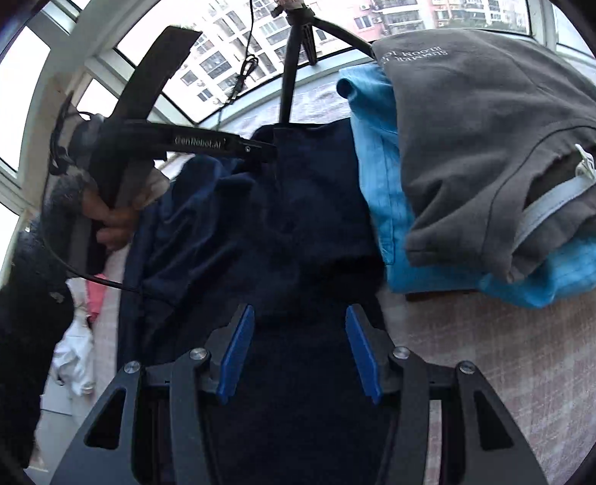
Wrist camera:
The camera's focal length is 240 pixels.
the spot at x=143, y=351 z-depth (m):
0.252
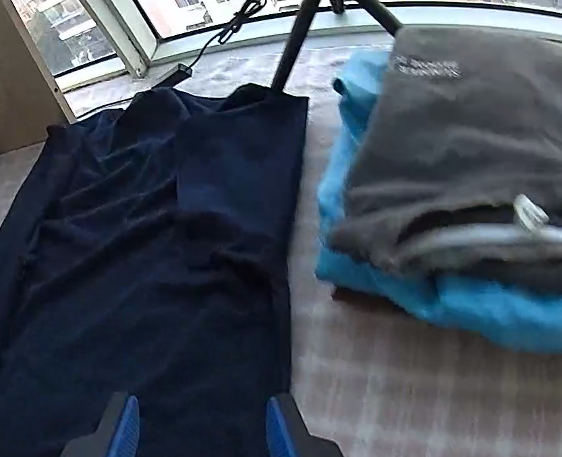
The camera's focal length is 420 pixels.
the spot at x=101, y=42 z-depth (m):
0.574
